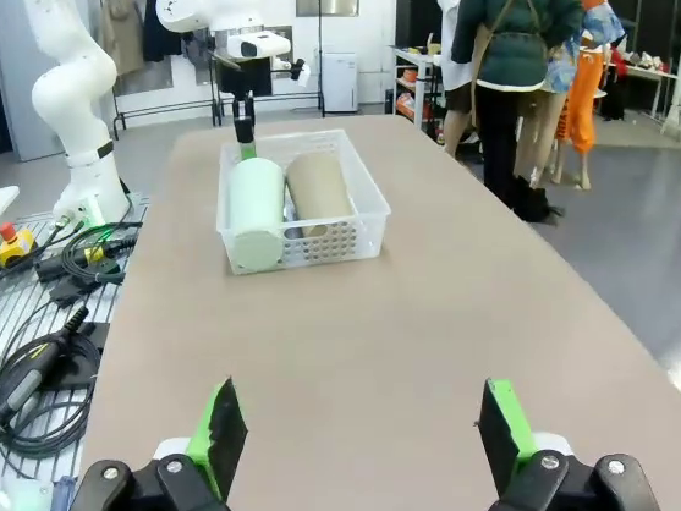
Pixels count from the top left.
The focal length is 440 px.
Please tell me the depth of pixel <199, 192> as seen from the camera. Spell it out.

Seventy-six centimetres.

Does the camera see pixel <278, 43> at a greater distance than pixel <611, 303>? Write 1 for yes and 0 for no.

0

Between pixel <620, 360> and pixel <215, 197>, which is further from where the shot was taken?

Pixel <215, 197>.

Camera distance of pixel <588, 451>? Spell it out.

Thirty-three centimetres.

